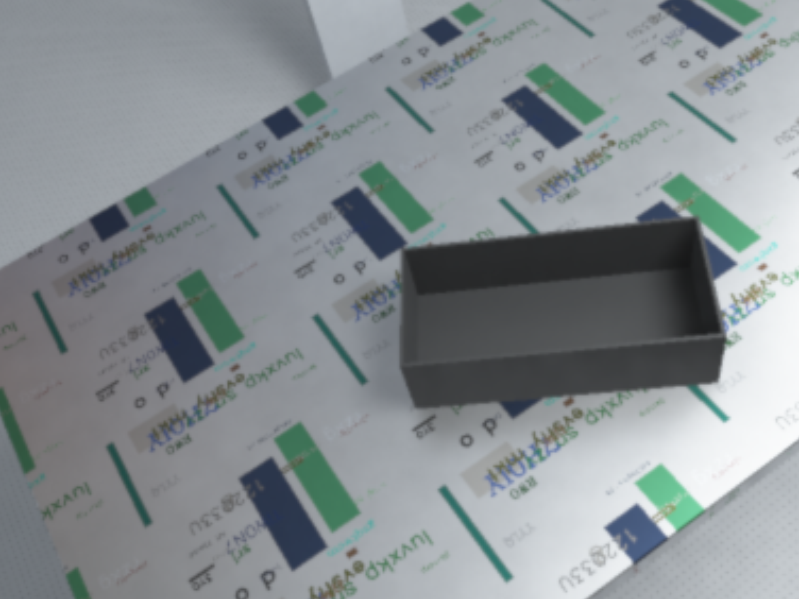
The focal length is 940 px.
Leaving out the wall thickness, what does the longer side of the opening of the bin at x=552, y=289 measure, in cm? 28.2 centimetres
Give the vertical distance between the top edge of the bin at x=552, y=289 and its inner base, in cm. 7.9 centimetres
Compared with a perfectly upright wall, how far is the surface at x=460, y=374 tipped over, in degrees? 0 deg
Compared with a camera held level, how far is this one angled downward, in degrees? 54 deg
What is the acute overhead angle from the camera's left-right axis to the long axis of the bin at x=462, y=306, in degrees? 0 deg
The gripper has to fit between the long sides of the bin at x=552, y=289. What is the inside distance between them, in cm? 13.0 centimetres
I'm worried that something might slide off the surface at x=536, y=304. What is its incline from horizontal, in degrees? 0 deg
